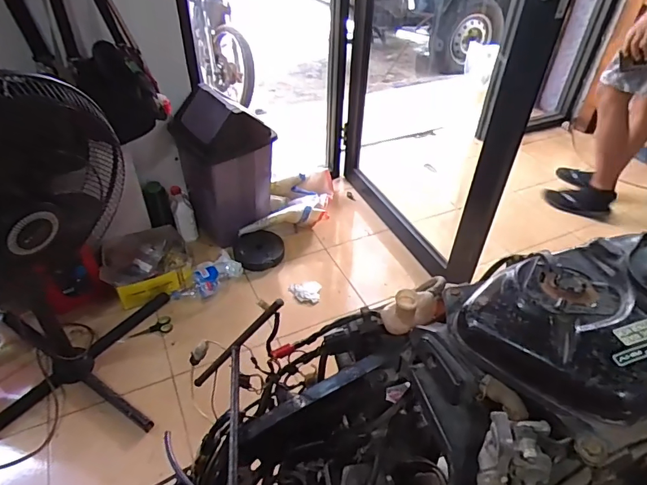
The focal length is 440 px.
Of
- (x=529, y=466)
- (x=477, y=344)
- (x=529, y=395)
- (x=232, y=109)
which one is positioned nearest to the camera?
(x=529, y=466)

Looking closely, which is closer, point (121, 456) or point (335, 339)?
point (335, 339)

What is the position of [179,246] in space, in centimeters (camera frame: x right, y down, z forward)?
(-50.2, 1.3, 154.7)

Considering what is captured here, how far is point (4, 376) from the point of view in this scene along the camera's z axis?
1281 mm

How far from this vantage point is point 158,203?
1571 millimetres

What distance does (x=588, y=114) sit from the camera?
2499mm

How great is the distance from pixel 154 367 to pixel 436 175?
1450 millimetres

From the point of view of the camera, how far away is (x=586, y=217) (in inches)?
75.35

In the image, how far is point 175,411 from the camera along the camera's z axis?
1.159 meters

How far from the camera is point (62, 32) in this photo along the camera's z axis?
1.010m

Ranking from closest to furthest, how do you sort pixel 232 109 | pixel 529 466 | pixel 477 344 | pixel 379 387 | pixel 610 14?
pixel 529 466 < pixel 477 344 < pixel 379 387 < pixel 232 109 < pixel 610 14

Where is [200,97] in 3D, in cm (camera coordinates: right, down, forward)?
(-38.1, -45.1, 138.1)

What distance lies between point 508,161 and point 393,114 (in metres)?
1.567

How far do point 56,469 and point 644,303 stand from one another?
130.0 cm

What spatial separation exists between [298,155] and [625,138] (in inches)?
55.97

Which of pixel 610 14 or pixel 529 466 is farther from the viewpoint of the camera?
pixel 610 14

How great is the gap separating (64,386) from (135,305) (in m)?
0.292

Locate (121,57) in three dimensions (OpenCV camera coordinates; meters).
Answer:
(-0.490, -0.449, 1.080)

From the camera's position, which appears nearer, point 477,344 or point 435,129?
point 477,344

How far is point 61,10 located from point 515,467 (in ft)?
3.969

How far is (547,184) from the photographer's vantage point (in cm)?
203.5

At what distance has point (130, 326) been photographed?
4.508ft

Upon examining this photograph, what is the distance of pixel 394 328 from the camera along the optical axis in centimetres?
53.5
